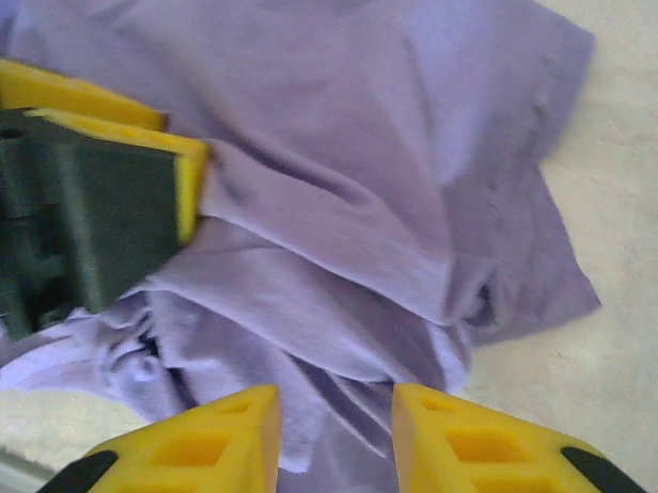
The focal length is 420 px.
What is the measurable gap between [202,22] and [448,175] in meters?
0.13

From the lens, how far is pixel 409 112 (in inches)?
6.01

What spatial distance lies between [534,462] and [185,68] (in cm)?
19.1

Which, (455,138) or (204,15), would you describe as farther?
(204,15)

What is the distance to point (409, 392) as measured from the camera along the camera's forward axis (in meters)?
0.08

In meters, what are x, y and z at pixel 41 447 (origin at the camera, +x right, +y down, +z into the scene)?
(-0.173, 0.121, 0.249)

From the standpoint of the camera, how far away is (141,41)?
198mm

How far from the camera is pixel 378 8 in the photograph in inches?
6.70

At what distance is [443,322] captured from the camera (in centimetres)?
13.9

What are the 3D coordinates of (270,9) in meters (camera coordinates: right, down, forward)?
(-0.026, -0.105, 0.185)

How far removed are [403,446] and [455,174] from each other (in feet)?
0.38

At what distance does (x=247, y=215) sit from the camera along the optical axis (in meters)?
0.14

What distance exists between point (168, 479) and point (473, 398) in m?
0.17

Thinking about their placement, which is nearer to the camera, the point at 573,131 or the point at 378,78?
the point at 378,78

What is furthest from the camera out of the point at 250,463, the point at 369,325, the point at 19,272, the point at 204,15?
the point at 204,15

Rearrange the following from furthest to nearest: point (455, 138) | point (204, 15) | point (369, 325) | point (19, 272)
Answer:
1. point (204, 15)
2. point (455, 138)
3. point (369, 325)
4. point (19, 272)

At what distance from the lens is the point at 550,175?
0.20 meters

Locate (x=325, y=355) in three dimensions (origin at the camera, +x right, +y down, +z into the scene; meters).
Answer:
(-0.001, 0.036, 0.139)

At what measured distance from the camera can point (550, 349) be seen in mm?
193

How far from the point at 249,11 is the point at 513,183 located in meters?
0.14

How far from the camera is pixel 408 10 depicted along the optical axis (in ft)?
0.54

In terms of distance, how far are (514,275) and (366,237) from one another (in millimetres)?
93
